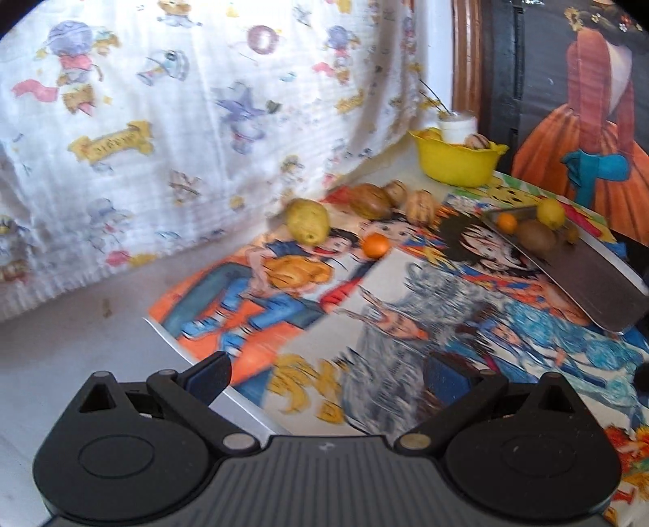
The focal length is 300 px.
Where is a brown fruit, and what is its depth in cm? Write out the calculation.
Pixel: (368, 200)
Edges: (349, 201), (390, 201)
Size in pixels = 390 − 349 = 41 px
Real size ≈ 6.1 cm
Distance = focal length × real size ÷ size in pixels = 300 × 6.1 ÷ 41 = 44.6 cm
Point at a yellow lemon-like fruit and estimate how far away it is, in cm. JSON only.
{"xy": [551, 213], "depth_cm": 39.1}
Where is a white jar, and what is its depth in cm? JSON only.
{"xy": [456, 125], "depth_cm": 49.9}
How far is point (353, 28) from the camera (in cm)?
29.3
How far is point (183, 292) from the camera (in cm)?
29.1
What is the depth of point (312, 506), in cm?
3.9
